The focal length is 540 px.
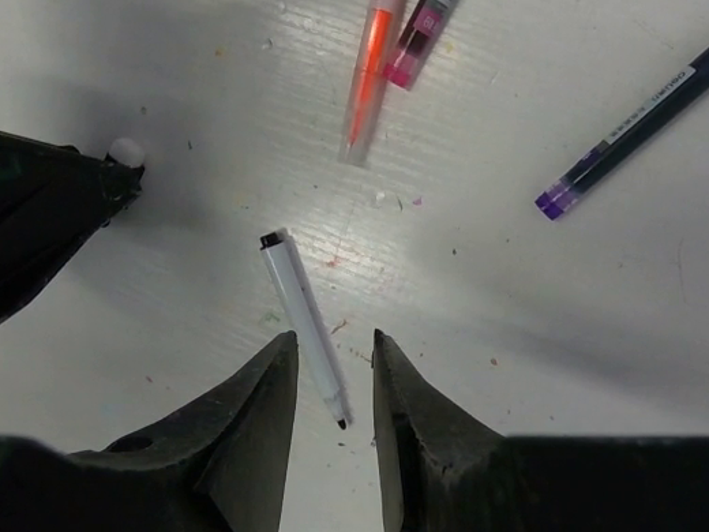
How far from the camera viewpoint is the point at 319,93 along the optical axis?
20.2cm

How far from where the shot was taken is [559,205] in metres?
0.178

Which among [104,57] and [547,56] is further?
[104,57]

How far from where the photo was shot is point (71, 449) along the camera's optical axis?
291 mm

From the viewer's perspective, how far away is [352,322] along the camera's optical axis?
0.219 metres

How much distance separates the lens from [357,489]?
9.30 inches

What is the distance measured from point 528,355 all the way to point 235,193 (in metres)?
0.133

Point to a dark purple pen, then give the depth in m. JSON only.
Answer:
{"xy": [661, 93], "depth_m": 0.163}

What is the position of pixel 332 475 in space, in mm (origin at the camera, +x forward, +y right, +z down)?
(239, -10, 95)

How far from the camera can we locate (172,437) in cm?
7.9

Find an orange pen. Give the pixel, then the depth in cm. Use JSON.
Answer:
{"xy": [376, 59], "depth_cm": 18.7}

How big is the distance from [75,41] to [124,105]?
1.39 inches

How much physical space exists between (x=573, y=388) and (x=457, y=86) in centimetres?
11.7

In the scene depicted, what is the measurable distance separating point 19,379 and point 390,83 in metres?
0.256

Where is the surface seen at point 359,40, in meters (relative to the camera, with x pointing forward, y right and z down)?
(0.193, 0.002, -0.081)

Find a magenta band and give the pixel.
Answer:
(430, 11)

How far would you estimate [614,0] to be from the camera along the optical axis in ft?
0.545

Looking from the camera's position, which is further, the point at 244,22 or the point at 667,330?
the point at 244,22

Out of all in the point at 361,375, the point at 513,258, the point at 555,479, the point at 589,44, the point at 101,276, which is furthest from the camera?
the point at 101,276

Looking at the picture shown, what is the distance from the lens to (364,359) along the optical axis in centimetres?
22.1
